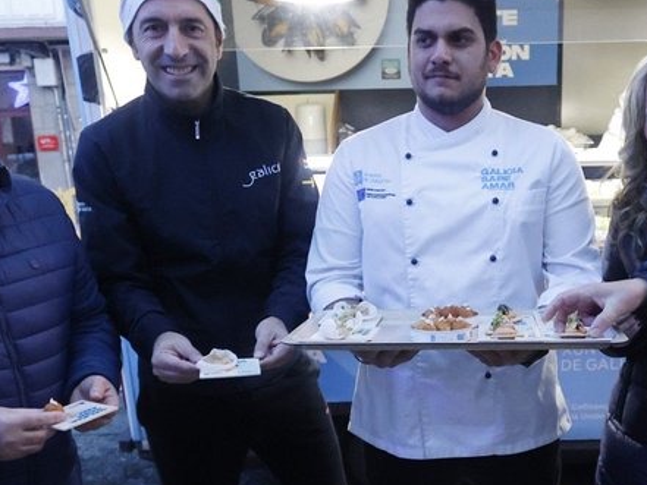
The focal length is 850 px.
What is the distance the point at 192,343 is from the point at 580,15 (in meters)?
3.82

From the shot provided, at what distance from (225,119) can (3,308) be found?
840 millimetres

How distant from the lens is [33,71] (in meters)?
16.9

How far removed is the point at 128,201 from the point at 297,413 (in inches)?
30.0

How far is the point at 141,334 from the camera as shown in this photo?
2371 mm

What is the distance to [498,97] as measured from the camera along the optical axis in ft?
19.7

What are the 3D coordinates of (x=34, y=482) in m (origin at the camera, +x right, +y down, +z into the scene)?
(-0.67, 0.58, 2.07)

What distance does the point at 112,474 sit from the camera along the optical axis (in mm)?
5278

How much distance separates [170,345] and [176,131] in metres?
0.62

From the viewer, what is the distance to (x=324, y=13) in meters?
5.03

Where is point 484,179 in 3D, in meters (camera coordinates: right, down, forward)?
(0.43, -0.16, 2.22)

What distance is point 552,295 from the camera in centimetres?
200

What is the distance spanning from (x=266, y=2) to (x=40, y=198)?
10.0 feet

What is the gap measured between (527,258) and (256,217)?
78 cm

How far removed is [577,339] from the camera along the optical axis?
5.93ft

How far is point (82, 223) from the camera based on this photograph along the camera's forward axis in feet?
8.22

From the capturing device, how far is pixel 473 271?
223 cm

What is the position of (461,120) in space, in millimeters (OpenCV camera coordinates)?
(375, -318, 2298)
